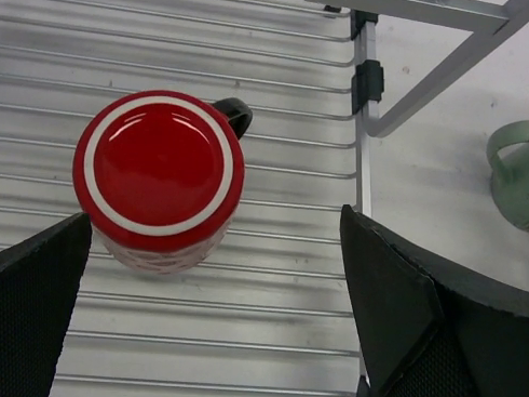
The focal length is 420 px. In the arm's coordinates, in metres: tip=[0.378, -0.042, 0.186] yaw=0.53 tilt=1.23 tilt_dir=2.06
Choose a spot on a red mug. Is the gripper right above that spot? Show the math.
Red mug: at (158, 175)
Going straight down, the gripper lands at: (195, 296)
Error right in the picture ≈ -0.024 m
Error up in the picture ≈ 0.040 m
Picture right, in the arm's axes = (cos(yaw), sin(yaw)) = (cos(0.53), sin(0.53)) = (0.863, 0.506)
Picture up, in the arm's axes = (-sin(yaw), cos(yaw)) = (-0.506, 0.863)
Move = error right * picture right + error up * picture up = -0.024 * (0.863, 0.506) + 0.040 * (-0.506, 0.863) = (-0.041, 0.022) m
Target = tip + move = (0.378, -0.042) + (-0.041, 0.022) = (0.337, -0.020) m
Distance to move = sqrt((-0.041)^2 + 0.022^2) = 0.047 m
Lined up (within 0.02 m)? 0.047 >= 0.02, so no
